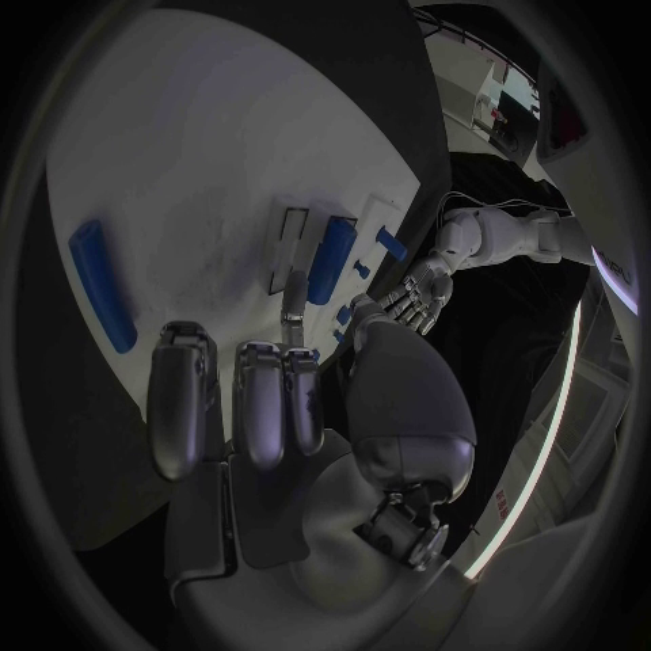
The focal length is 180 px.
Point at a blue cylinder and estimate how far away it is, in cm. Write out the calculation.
Location: (339, 236)
Endpoints: (315, 255), (342, 267)
Size in pixels = sqrt((342 - 315)**2 + (267 - 255)**2) = 30 px
True size ~ 2.3 cm
Distance from the camera = focal length * true size / size in pixels = 180 * 2.3 / 30 = 13.8 cm
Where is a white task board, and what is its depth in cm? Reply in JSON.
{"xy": [182, 159], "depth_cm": 5.1}
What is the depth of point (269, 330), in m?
0.18
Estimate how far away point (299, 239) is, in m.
0.12
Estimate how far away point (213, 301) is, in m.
0.11
